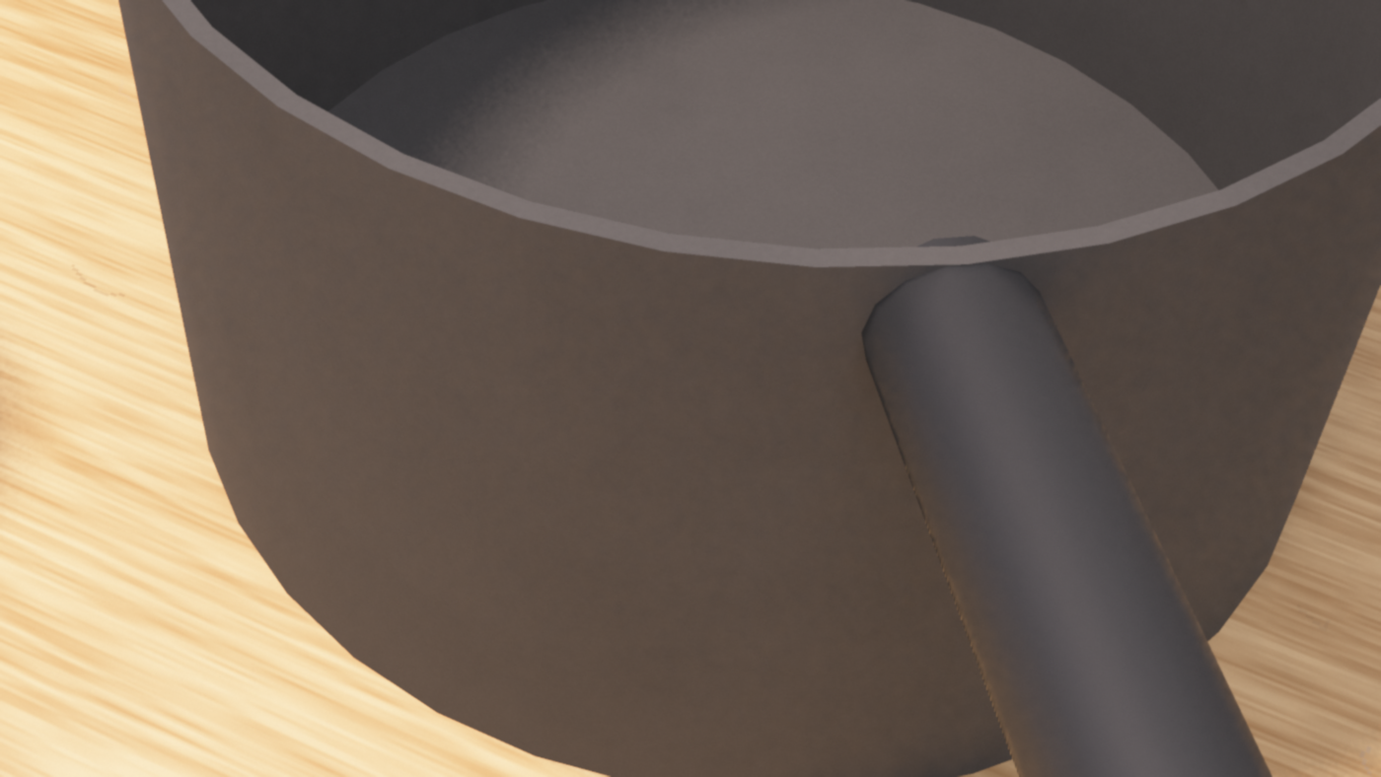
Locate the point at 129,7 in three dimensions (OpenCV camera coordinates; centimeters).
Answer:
(-7.5, -5.1, 32.7)

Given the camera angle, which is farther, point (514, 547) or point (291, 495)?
point (291, 495)

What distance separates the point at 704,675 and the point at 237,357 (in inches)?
3.19

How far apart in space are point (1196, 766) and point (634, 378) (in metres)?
0.10

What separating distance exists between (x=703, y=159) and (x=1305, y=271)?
16.4 centimetres

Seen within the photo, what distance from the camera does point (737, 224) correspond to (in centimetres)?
44.4

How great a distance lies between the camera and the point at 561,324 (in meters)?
0.29

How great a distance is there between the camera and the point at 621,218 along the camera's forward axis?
0.44 meters

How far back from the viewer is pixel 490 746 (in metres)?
0.37

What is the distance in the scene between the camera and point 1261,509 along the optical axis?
365 millimetres

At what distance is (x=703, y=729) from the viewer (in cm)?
35.4

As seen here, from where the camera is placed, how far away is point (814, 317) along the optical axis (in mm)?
286

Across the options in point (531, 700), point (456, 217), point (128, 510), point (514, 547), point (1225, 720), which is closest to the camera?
point (1225, 720)

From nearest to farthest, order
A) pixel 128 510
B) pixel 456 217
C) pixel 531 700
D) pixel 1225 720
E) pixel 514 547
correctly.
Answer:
pixel 1225 720, pixel 456 217, pixel 514 547, pixel 531 700, pixel 128 510

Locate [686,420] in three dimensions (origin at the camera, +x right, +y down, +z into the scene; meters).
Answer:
(-0.001, 0.004, 0.302)

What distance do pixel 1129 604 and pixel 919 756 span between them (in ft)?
0.43

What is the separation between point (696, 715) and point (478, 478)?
53 millimetres

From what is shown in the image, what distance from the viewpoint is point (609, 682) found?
0.35 m

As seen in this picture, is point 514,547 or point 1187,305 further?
point 514,547

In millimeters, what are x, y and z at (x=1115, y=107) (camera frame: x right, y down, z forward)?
(81, -54, 470)

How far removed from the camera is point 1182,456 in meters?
0.33

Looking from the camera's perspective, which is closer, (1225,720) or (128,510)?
(1225,720)

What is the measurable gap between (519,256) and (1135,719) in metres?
0.10
